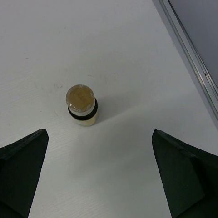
Input: How far does the TCP still need to travel forward to reach the level of the brown-capped yellowish bottle located at (81, 105)?
a: 6.1 centimetres
b: 12.2 centimetres
c: 3.1 centimetres
d: 1.6 centimetres
Output: c: 3.1 centimetres
Input: Which way must you shift to be aligned with the brown-capped yellowish bottle located at (81, 105): left or right?
a: left
b: right
Output: a: left
